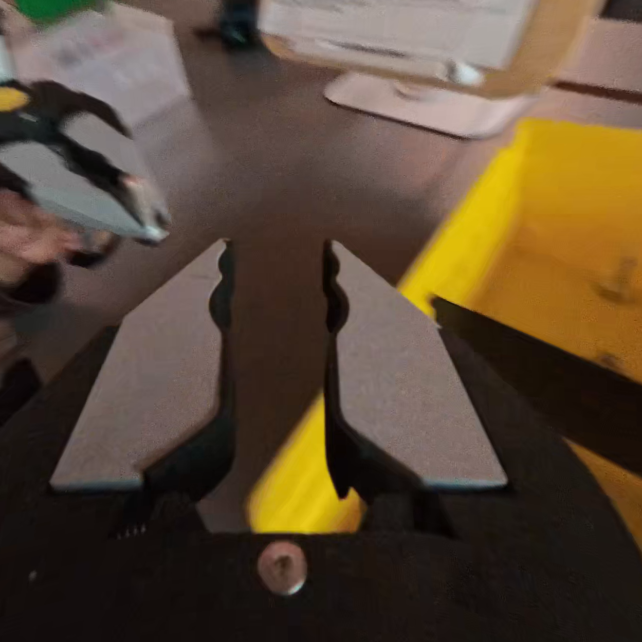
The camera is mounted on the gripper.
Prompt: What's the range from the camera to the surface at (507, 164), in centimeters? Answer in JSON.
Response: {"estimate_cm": 26.7}

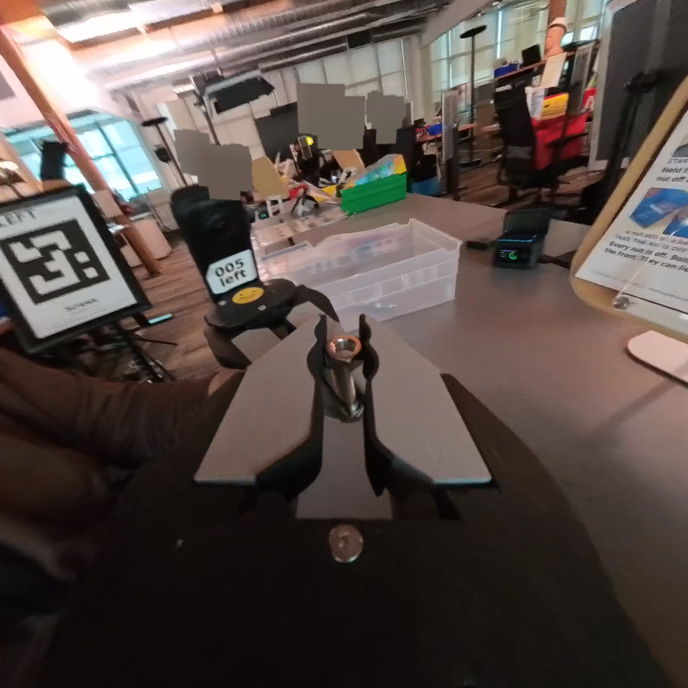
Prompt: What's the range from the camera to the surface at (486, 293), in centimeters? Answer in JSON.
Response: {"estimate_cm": 50.4}

